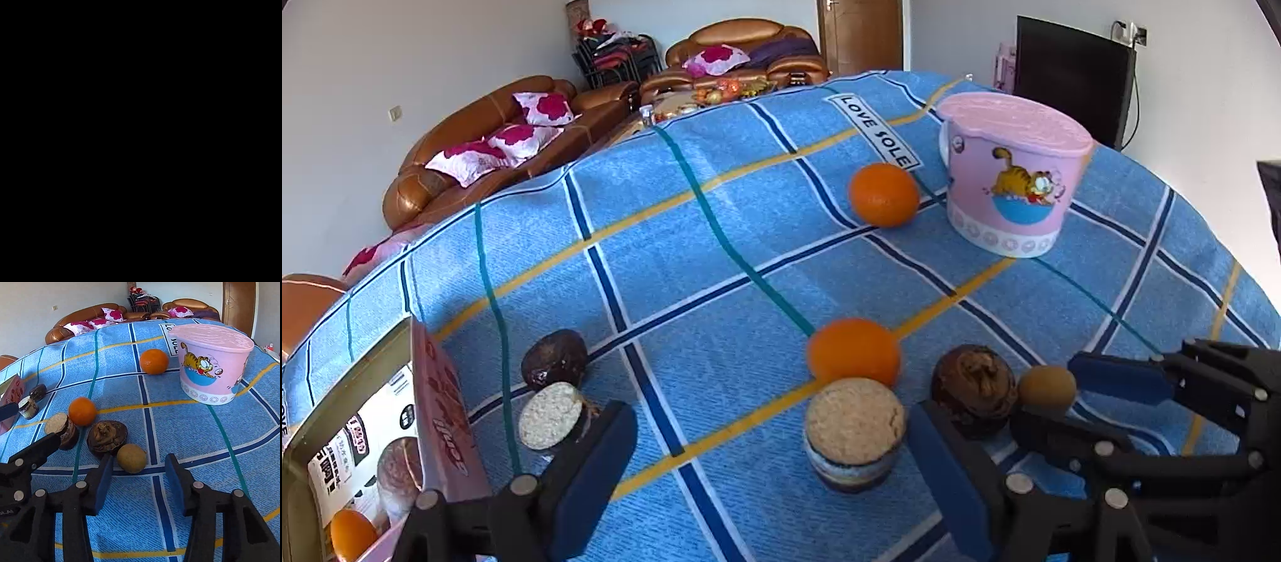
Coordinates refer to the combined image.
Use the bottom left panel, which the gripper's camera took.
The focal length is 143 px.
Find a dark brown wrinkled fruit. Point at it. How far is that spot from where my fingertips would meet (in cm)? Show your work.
Where the fingertips would meet: at (138, 459), depth ≈ 12.9 cm
Dark brown wrinkled fruit: at (107, 436), depth ≈ 12.7 cm
Forward = object depth - fingertip depth = 12.7 - 12.9 = -0.2 cm
Right of the fingertips ≈ -2.9 cm
Down from the fingertips ≈ -2.2 cm
Straight-line distance = √(forward² + right² + down²) = √((-0.2)² + (-2.9)² + (-2.2)²) = 3.6 cm
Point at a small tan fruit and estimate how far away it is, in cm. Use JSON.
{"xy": [131, 457], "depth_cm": 11.2}
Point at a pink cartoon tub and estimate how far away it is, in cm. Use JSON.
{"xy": [212, 369], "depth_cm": 12.5}
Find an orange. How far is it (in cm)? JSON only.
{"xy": [82, 410], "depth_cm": 15.0}
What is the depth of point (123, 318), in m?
2.448
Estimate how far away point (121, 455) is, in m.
0.116
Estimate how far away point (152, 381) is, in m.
0.206
